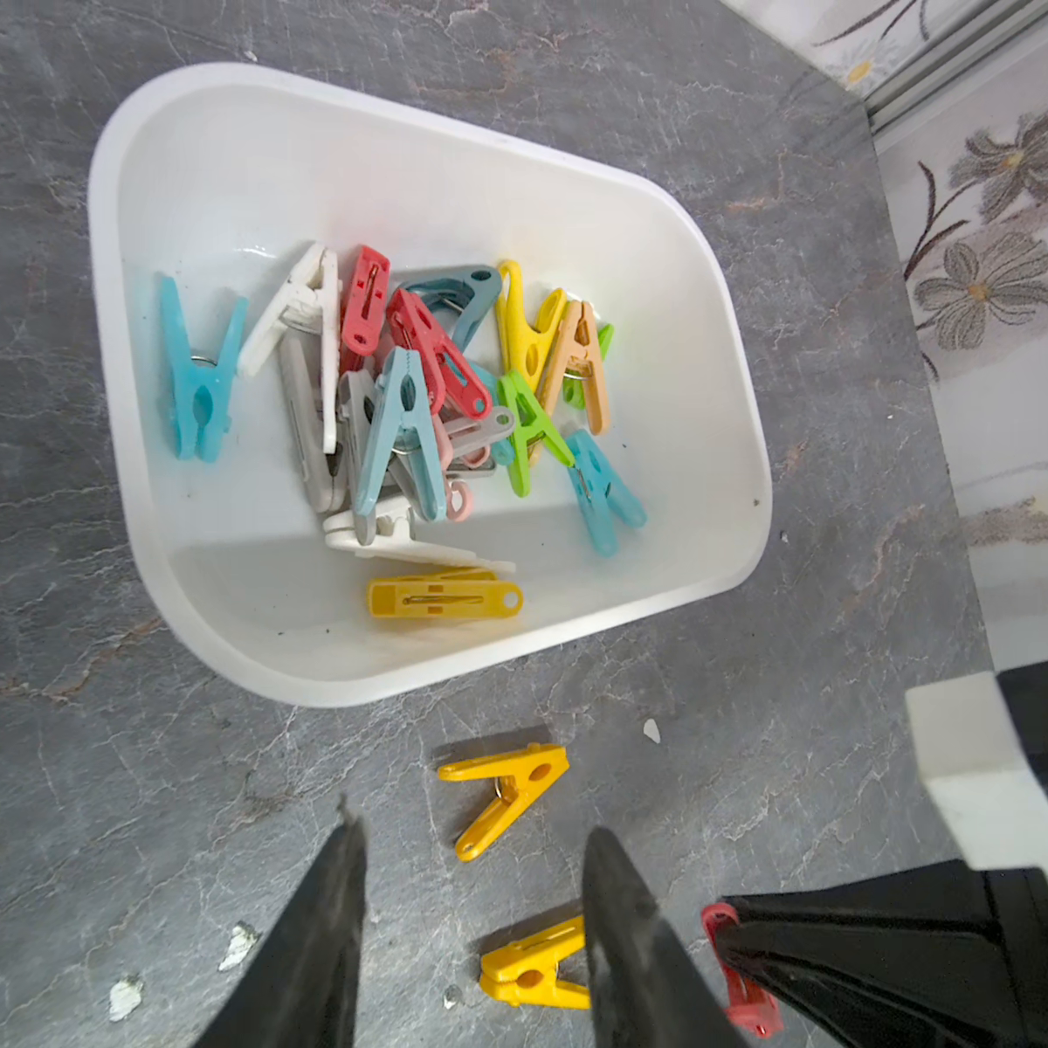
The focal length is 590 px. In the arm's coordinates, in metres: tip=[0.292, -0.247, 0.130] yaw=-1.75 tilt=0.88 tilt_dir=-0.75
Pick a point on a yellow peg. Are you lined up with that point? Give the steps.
Yellow peg: at (527, 343)
Spot straight below the gripper: (272, 761)
Gap right in the picture ≈ 0.094 m
Gap up in the picture ≈ 0.159 m
Picture right, in the arm's axes = (cos(yaw), sin(yaw)) = (cos(-1.75), sin(-1.75)) = (-0.178, -0.984)
Picture up, in the arm's axes = (-sin(yaw), cos(yaw)) = (0.984, -0.178)
Move = gap right · picture right + gap up · picture up = 0.094 · (-0.178, -0.984) + 0.159 · (0.984, -0.178) = (0.140, -0.121) m
New position = tip + move = (0.292, -0.247) + (0.140, -0.121) = (0.432, -0.368) m
Distance to move = √(0.140² + (-0.121)²) = 0.185 m
Lined up (within 0.02 m)? 0.185 ≥ 0.02, so no
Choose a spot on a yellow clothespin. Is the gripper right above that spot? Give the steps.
Yellow clothespin: at (527, 769)
Spot straight below the gripper: (272, 761)
Gap right in the picture ≈ 0.094 m
Gap up in the picture ≈ -0.007 m
Picture right, in the arm's axes = (cos(yaw), sin(yaw)) = (cos(-1.75), sin(-1.75)) = (-0.178, -0.984)
Picture up, in the arm's axes = (-sin(yaw), cos(yaw)) = (0.984, -0.178)
Move = gap right · picture right + gap up · picture up = 0.094 · (-0.178, -0.984) + (-0.007) · (0.984, -0.178) = (-0.024, -0.091) m
New position = tip + move = (0.292, -0.247) + (-0.024, -0.091) = (0.268, -0.338) m
Distance to move = √((-0.024)² + (-0.091)²) = 0.094 m
Lined up (within 0.02 m)? 0.094 ≥ 0.02, so no
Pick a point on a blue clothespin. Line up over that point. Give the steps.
Blue clothespin: at (202, 380)
Spot straight below the gripper: (272, 761)
Gap right in the picture ≈ -0.034 m
Gap up in the picture ≈ 0.112 m
Picture right, in the arm's axes = (cos(yaw), sin(yaw)) = (cos(-1.75), sin(-1.75)) = (-0.178, -0.984)
Picture up, in the arm's axes = (-sin(yaw), cos(yaw)) = (0.984, -0.178)
Move = gap right · picture right + gap up · picture up = -0.034 · (-0.178, -0.984) + 0.112 · (0.984, -0.178) = (0.116, 0.014) m
New position = tip + move = (0.292, -0.247) + (0.116, 0.014) = (0.408, -0.233) m
Distance to move = √(0.116² + 0.014²) = 0.117 m
Lined up already (within 0.02 m)? 0.117 ≥ 0.02, so no
